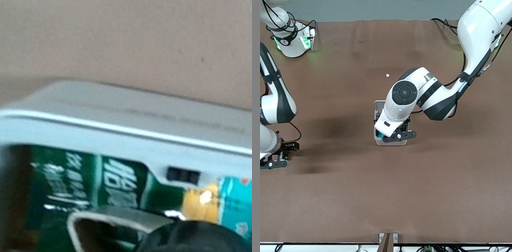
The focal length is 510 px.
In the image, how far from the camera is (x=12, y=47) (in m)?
0.279

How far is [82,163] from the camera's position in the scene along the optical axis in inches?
6.89

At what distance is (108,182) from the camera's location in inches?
6.94

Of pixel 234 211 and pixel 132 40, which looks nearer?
pixel 234 211

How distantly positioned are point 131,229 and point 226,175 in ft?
0.132

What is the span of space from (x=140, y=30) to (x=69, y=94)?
0.228 feet

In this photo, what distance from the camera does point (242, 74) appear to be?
268 millimetres

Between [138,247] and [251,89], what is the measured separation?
0.149 meters

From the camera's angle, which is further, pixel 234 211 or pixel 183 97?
pixel 183 97

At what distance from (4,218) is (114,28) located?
0.402 ft

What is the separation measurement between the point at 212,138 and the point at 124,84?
120 mm

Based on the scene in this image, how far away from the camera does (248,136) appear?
0.182m

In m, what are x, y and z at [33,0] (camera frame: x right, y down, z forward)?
(-0.045, -0.063, 0.272)

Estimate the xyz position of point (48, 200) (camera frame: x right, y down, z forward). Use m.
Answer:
(-0.026, 0.026, 0.183)

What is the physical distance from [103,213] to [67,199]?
1.5 centimetres

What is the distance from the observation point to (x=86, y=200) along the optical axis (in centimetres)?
18.0

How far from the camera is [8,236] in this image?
0.193m

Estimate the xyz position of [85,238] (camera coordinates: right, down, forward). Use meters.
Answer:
(-0.013, 0.038, 0.177)

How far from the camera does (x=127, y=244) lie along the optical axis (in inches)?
7.01

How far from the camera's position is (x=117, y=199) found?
178 millimetres
